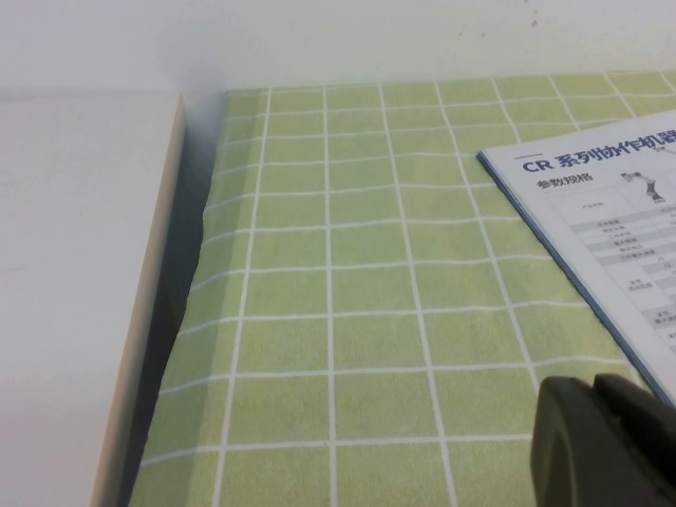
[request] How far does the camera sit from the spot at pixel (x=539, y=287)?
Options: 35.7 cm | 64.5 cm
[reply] 35.7 cm
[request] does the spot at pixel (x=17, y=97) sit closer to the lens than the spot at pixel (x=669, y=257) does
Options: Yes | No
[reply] No
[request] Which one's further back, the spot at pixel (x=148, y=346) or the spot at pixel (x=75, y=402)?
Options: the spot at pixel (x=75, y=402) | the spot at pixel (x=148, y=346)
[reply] the spot at pixel (x=148, y=346)
